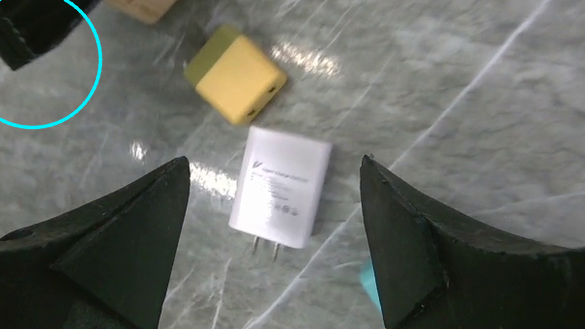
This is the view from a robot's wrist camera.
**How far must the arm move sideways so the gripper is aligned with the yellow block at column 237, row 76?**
left 22 millimeters

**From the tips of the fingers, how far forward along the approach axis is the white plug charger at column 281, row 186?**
22 millimeters

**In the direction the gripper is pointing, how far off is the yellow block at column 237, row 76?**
71 millimeters

